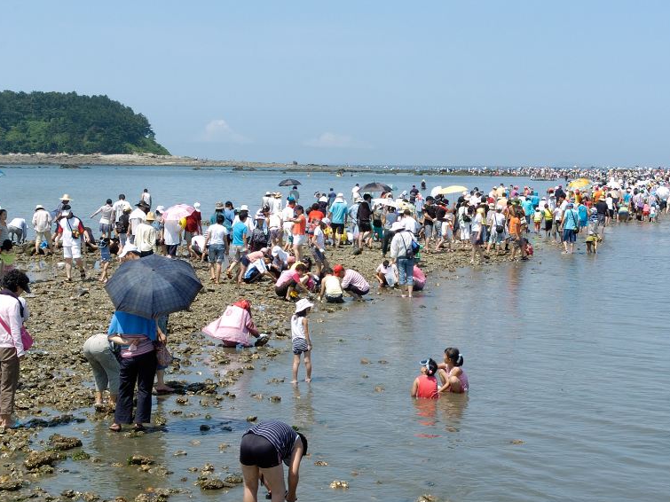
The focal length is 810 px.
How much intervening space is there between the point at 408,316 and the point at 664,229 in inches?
995

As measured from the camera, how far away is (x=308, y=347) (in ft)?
36.4

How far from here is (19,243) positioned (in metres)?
26.3

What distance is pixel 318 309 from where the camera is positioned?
16995mm

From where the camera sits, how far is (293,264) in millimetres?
18577

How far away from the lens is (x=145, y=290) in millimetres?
8472

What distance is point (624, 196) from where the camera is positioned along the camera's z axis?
41.7 m

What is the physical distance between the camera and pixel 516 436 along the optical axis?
9.41 metres

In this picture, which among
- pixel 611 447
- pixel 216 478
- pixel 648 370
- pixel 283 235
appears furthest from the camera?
pixel 283 235

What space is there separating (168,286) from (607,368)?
7.41 m

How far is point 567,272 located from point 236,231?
992 cm

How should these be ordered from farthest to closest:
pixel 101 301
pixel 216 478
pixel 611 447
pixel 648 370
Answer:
pixel 101 301 → pixel 648 370 → pixel 611 447 → pixel 216 478

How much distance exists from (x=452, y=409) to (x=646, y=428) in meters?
2.37

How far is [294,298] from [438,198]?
39.3ft

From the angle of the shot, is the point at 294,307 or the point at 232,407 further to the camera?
the point at 294,307

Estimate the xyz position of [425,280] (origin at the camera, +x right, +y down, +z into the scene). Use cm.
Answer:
(231, 76, 2052)

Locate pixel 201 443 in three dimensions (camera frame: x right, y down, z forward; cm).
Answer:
(-146, 210, 881)

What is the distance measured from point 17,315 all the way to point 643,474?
6780 millimetres

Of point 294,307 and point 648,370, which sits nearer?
point 648,370

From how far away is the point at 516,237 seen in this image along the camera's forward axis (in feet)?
82.6

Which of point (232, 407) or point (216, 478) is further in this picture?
point (232, 407)

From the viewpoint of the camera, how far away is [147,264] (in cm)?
876

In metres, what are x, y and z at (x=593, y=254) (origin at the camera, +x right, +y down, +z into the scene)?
(8.77, 0.11, 27.29)
